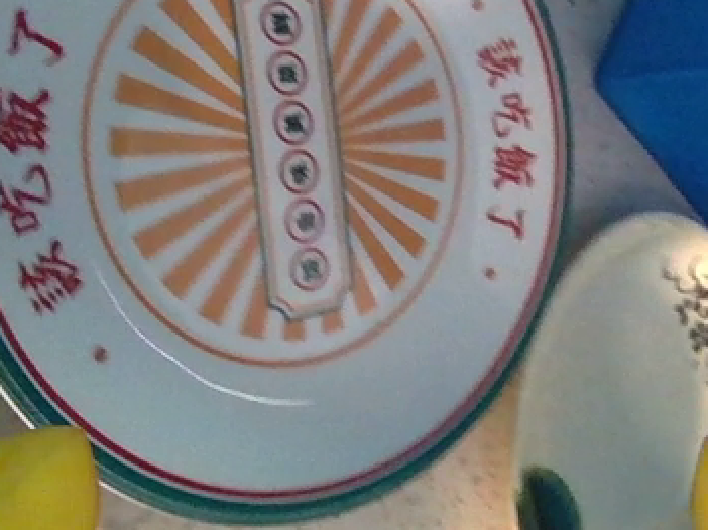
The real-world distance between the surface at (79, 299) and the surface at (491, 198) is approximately 12.5 centimeters.
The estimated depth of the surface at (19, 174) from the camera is 15.8 centimeters.
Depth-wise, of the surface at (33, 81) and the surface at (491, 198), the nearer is the surface at (33, 81).
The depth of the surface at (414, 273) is 22.7 centimeters.
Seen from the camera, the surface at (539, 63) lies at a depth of 23.6 centimeters.
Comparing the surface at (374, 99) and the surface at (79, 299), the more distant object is the surface at (374, 99).
